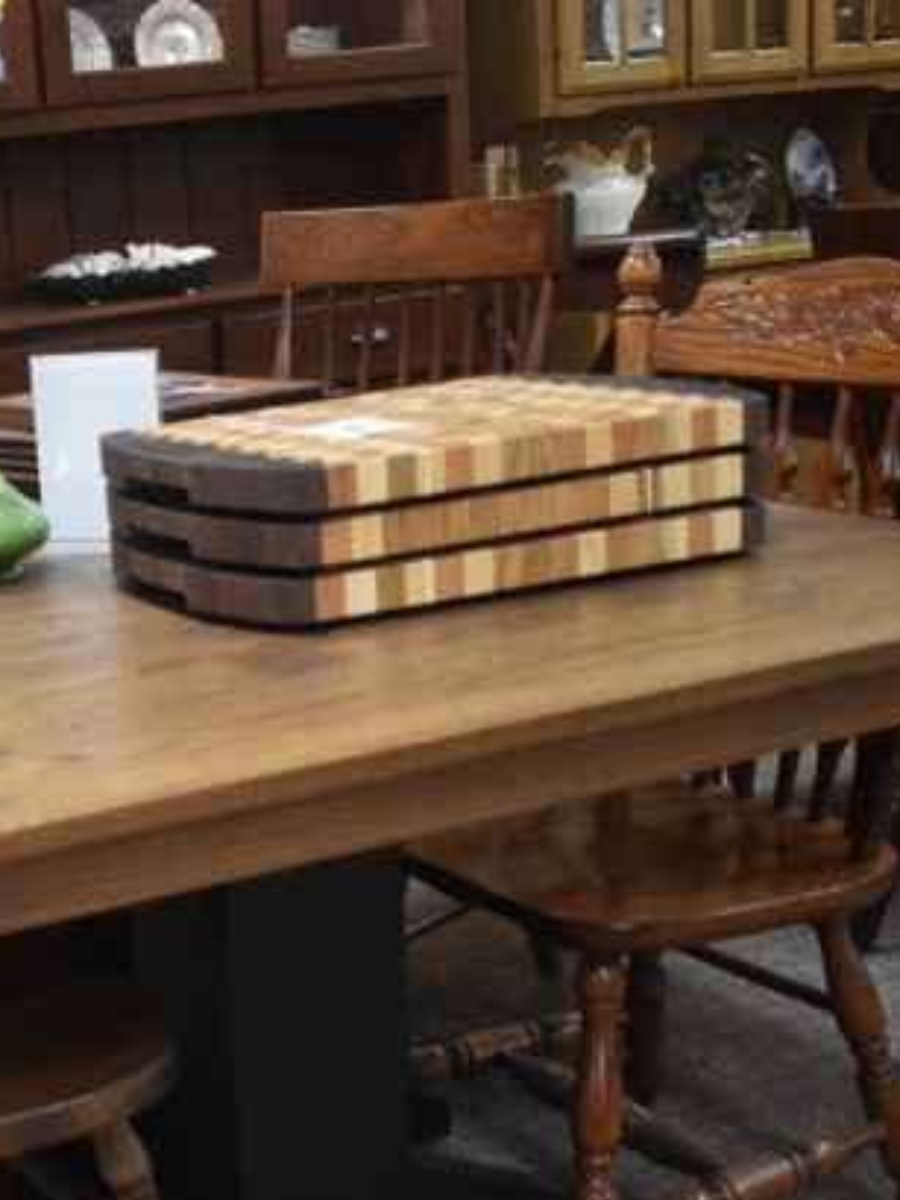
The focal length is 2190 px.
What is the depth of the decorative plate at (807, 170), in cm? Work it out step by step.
Opposite edges: (803, 127), (813, 204)
True size ≈ 17.8 cm
Size in pixels = sqrt((813 - 803)^2 + (204 - 127)^2) = 78 px
Distance = focal length * true size / size in pixels = 2190 * 17.8 / 78 = 499.8 cm
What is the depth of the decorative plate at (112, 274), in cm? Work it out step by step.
Opposite edges: (31, 282), (217, 262)
True size ≈ 32.9 cm
Size in pixels = sqrt((217 - 31)^2 + (282 - 262)^2) = 187 px
Distance = focal length * true size / size in pixels = 2190 * 32.9 / 187 = 385.3 cm
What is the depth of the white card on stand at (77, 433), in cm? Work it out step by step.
Opposite edges: (91, 353), (105, 549)
True size ≈ 17.3 cm
Size in pixels = sqrt((105 - 91)^2 + (549 - 353)^2) = 196 px
Distance = focal length * true size / size in pixels = 2190 * 17.3 / 196 = 193.3 cm
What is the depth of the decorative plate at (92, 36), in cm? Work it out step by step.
Opposite edges: (72, 5), (79, 73)
True size ≈ 11.9 cm
Size in pixels = sqrt((79 - 72)^2 + (73 - 5)^2) = 68 px
Distance = focal length * true size / size in pixels = 2190 * 11.9 / 68 = 383.2 cm
